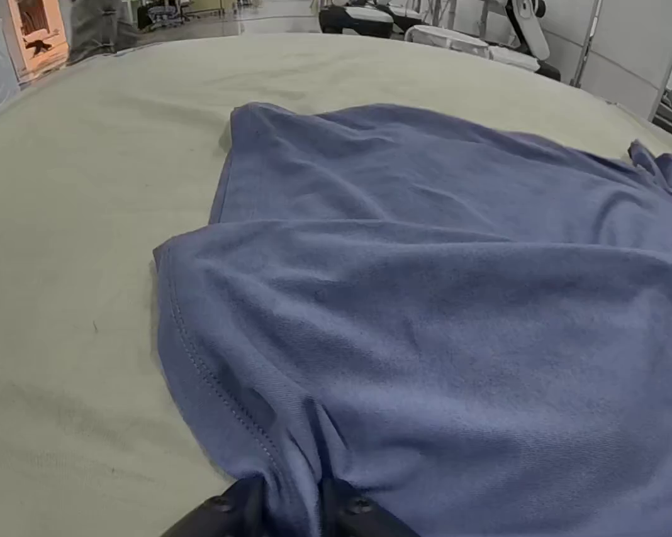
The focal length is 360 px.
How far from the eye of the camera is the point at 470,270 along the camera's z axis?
184 mm

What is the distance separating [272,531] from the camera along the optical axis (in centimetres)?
10.2

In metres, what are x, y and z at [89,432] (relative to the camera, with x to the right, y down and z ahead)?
(-0.083, 0.053, 0.092)

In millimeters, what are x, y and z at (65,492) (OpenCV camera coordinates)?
(-86, 69, 76)

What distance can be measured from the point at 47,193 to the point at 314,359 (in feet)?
0.741

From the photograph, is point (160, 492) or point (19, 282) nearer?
point (160, 492)

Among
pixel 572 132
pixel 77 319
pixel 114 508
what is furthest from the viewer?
pixel 572 132

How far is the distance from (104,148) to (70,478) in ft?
0.862

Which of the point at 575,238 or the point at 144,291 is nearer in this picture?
the point at 144,291

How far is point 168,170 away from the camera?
0.215m

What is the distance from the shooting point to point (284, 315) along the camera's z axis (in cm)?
16.0

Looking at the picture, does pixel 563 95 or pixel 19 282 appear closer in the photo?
pixel 19 282

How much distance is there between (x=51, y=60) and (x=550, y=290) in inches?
311.32

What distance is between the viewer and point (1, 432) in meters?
0.084

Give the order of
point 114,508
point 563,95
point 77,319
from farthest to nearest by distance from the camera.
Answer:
point 563,95 → point 77,319 → point 114,508

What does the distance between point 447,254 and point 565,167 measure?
182mm

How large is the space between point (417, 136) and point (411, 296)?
13.1cm

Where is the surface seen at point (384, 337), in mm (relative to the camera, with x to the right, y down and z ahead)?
(23, 32, 165)

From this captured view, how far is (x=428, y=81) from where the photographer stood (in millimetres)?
433

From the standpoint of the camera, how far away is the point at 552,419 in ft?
0.459

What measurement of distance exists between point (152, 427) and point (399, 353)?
4.32 inches

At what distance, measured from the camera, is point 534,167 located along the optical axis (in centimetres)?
25.3

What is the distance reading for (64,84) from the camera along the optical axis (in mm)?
502
